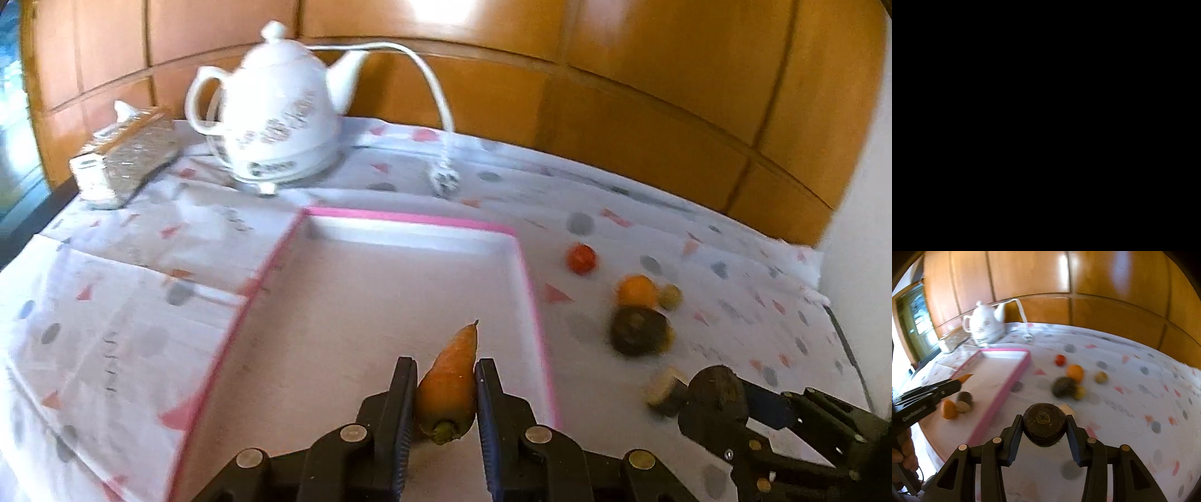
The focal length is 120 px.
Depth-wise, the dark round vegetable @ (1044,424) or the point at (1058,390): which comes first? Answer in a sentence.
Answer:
Checking the dark round vegetable @ (1044,424) against the point at (1058,390), the one with less depth is the dark round vegetable @ (1044,424).
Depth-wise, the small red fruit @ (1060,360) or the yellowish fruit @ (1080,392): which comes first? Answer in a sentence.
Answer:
Checking the small red fruit @ (1060,360) against the yellowish fruit @ (1080,392), the one with less depth is the yellowish fruit.
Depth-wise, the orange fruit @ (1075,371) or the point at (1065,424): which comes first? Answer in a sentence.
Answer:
Checking the orange fruit @ (1075,371) against the point at (1065,424), the one with less depth is the point at (1065,424).
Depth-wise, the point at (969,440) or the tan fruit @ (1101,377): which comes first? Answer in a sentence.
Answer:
Checking the point at (969,440) against the tan fruit @ (1101,377), the one with less depth is the point at (969,440).
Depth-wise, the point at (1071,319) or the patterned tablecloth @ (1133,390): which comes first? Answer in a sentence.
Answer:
Checking the point at (1071,319) against the patterned tablecloth @ (1133,390), the one with less depth is the patterned tablecloth @ (1133,390).
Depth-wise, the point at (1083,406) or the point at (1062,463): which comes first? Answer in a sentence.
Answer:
Checking the point at (1083,406) against the point at (1062,463), the one with less depth is the point at (1062,463).
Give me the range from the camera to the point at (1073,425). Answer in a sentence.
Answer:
Measured from the camera, the point at (1073,425) is 98 millimeters away.
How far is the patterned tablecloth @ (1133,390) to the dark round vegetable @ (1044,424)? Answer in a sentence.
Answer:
Measured in 3D, the distance from the patterned tablecloth @ (1133,390) to the dark round vegetable @ (1044,424) is 236 millimeters.
